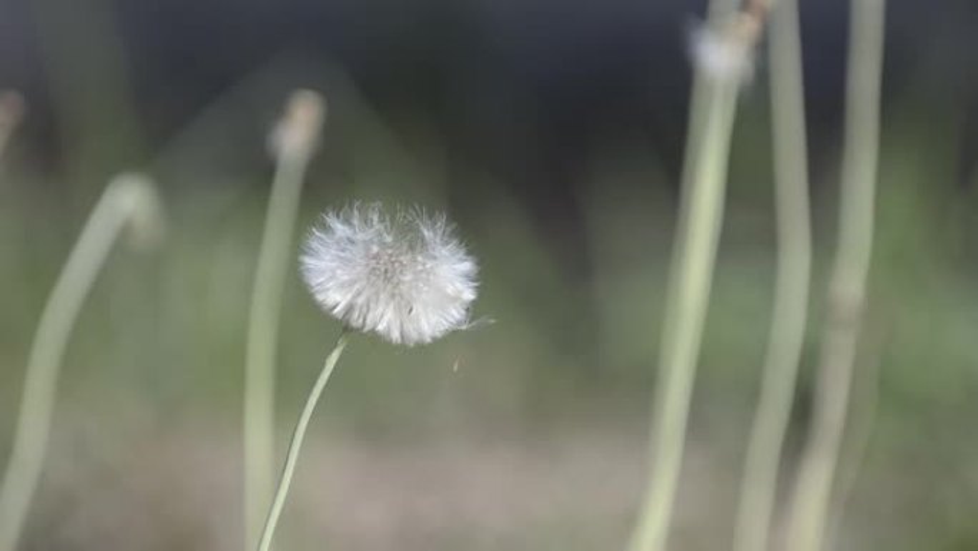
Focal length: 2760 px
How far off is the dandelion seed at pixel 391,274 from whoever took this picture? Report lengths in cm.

Approximately 59.5 cm.

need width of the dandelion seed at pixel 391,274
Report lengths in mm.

The dandelion seed at pixel 391,274: about 38 mm.

